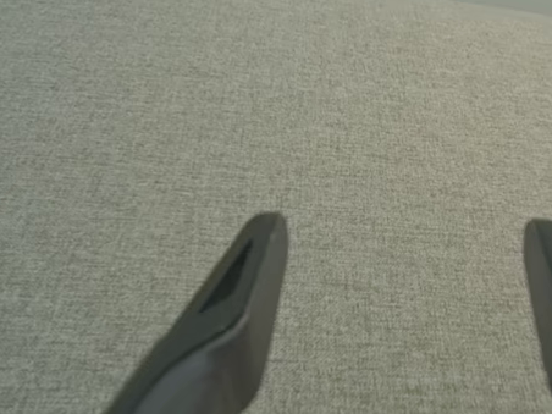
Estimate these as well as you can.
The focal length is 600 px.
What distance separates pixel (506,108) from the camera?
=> Estimated at 10.8 inches.
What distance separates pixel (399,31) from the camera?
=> Estimated at 12.8 inches.
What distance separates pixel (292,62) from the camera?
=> Estimated at 11.4 inches.
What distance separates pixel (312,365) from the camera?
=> Estimated at 6.9 inches.
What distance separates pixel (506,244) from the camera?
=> Estimated at 8.3 inches.
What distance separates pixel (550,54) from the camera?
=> Estimated at 12.6 inches.
